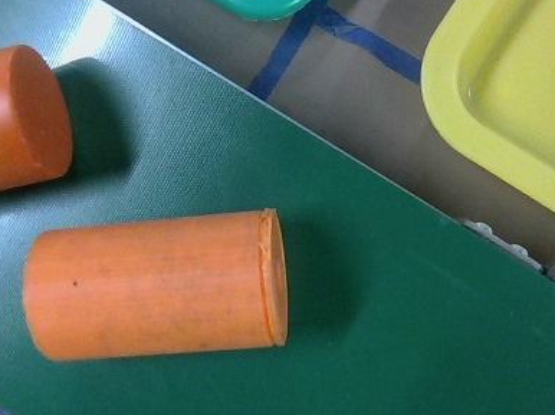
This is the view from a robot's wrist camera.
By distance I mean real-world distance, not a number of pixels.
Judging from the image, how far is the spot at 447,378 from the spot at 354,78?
approx. 5.7 in

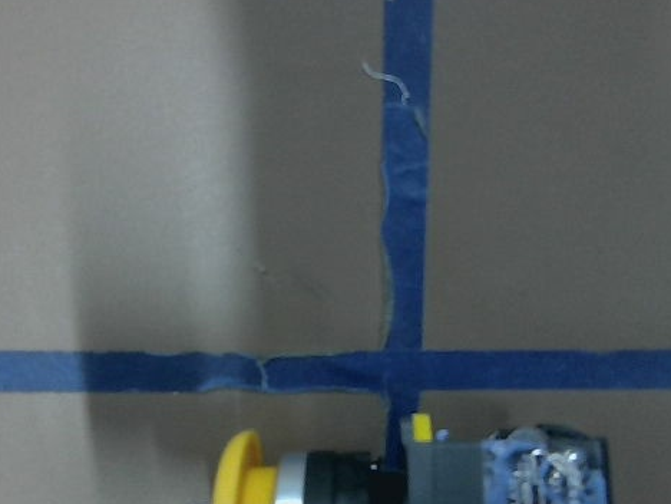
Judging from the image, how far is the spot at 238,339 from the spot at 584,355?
approx. 3.2 in

